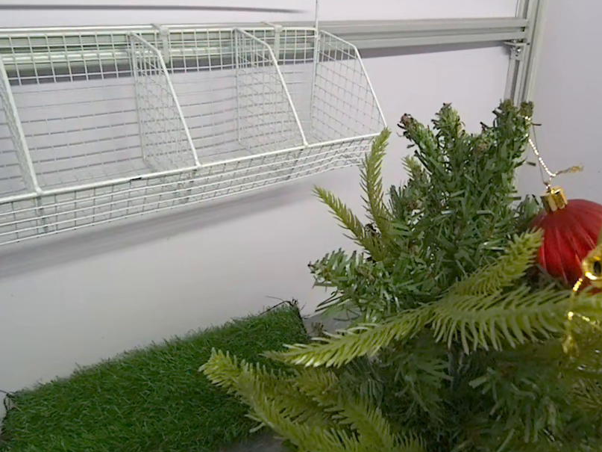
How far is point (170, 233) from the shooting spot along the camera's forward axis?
66.0 centimetres

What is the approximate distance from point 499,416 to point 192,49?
1.525ft

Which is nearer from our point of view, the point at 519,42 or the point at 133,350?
the point at 133,350

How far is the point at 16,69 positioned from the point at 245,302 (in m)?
0.376

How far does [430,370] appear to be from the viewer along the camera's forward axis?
25.4 centimetres

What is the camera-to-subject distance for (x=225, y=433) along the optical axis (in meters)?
0.578

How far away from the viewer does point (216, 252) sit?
2.296 feet

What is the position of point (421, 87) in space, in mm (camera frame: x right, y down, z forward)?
(198, -207, 784)

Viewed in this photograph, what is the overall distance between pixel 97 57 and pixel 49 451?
0.352 meters

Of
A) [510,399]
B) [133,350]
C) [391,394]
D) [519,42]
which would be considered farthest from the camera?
[519,42]

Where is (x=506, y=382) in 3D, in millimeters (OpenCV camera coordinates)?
(103, 72, 233)

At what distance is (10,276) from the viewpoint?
0.588m

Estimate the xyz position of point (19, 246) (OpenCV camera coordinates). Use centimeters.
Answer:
(-27.8, 2.0, 58.4)

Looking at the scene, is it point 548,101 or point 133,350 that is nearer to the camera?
point 133,350

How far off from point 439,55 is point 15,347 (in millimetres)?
666

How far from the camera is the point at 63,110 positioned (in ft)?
1.799

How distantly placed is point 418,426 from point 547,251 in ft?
0.435

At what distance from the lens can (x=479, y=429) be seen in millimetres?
265

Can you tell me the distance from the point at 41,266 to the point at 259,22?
34.3cm

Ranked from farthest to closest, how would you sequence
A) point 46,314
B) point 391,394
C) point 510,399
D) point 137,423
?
point 46,314 → point 137,423 → point 391,394 → point 510,399

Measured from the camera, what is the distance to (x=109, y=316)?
2.142 feet

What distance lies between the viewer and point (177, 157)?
0.620 m
